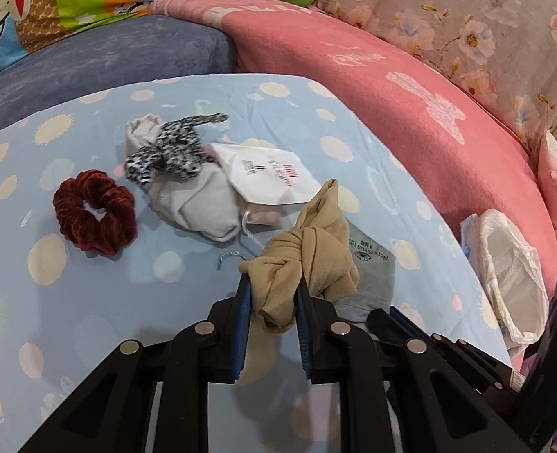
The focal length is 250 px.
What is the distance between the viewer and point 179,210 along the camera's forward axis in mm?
172

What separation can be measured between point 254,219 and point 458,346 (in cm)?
18.4

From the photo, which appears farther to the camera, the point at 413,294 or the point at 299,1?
the point at 299,1

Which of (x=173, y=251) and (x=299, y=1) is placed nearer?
(x=173, y=251)

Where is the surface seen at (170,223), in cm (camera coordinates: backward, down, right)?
(-19.4, -0.2, -8.9)

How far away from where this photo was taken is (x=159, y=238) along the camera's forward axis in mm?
185

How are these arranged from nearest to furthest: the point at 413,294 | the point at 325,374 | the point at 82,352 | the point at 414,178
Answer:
the point at 325,374
the point at 82,352
the point at 413,294
the point at 414,178

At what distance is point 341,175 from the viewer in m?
0.278

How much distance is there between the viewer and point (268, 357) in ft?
0.529

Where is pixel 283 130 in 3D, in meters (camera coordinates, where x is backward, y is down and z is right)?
(-0.296, -0.119, 0.006)

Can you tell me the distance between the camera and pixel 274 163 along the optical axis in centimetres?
22.2

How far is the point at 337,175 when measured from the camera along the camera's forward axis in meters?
0.276

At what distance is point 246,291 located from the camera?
10.7 cm

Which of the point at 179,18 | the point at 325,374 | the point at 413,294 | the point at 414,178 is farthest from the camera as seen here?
the point at 179,18

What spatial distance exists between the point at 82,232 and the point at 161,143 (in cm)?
9.0

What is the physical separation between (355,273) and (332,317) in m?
0.067

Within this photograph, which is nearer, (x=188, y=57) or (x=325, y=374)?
(x=325, y=374)

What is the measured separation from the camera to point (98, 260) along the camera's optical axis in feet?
0.524

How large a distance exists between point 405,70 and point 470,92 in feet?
1.543

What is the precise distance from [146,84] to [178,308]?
31.7 cm

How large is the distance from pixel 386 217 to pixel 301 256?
17.2cm

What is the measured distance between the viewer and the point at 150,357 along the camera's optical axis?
69 mm

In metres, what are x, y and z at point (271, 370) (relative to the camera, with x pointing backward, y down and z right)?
(-0.157, 0.101, -0.004)
